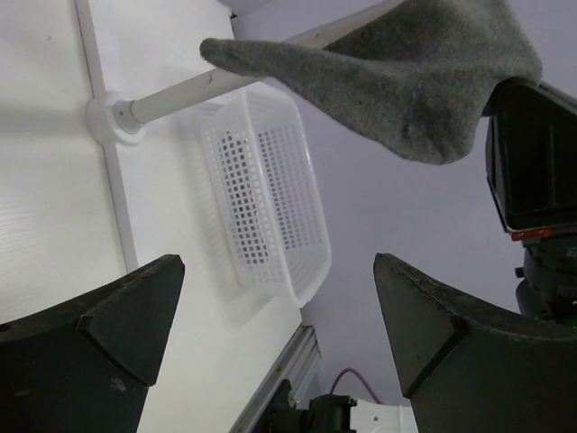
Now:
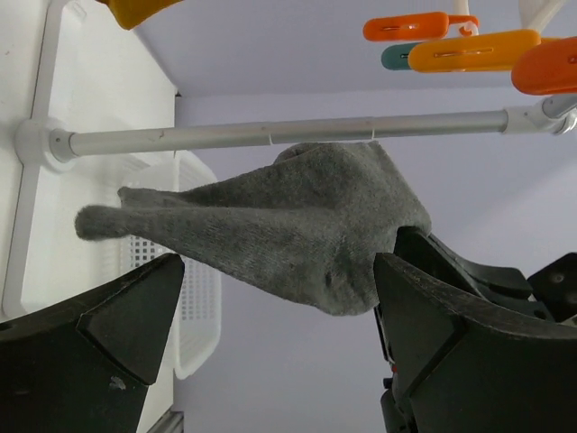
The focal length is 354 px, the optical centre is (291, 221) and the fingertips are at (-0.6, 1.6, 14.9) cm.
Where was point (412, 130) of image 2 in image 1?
out of view
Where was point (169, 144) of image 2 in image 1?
[222, 86]
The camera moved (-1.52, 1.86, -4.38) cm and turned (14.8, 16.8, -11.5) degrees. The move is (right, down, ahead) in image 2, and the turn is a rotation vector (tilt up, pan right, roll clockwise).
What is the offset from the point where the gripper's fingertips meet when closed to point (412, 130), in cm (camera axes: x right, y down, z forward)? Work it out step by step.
Same point in image 1: out of view, so can't triangulate
Depth ≈ 33.9 cm
Right of the camera = (x − centre x) × depth ÷ focal length = (412 − 291) × 33.9 ÷ 354 = 11.6 cm
Down from the camera = (y − centre y) × depth ÷ focal length = (130 − 221) × 33.9 ÷ 354 = -8.7 cm
Offset = (right, down, depth) − fingertips = (11.6, -8.7, 33.9) − (-0.6, 1.6, 14.9) = (12.2, -10.3, 19.0) cm
Between the fingers? no
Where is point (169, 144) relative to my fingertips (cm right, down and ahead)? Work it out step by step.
Same point in image 1: (222, 86)
Lens distortion: small
With the camera's turn undone = (222, 86) rotated by (-14.8, -16.8, 11.5) degrees = (135, 154)
Disparity in x = 135 − 169 = -34 px
Pixels from centre = 135 − 291 = -156 px
Depth = (focal length × move right − pixels from centre × move ahead) ÷ disparity = (354 × (-1.52) − (-156) × (-4.38)) ÷ (-34) = (-538.08 − 683.28) ÷ (-34) = -1221.36 ÷ (-34) = 35.9 cm
Right of the camera = (x − centre x) × depth ÷ focal length = (169 − 291) × 35.9 ÷ 354 = -12.4 cm
Down from the camera = (y − centre y) × depth ÷ focal length = (144 − 221) × 35.9 ÷ 354 = -7.8 cm
Offset = (right, down, depth) − fingertips = (-12.4, -7.8, 35.9) − (-0.6, 1.6, 14.9) = (-11.8, -9.4, 21.0) cm
Between the fingers? no
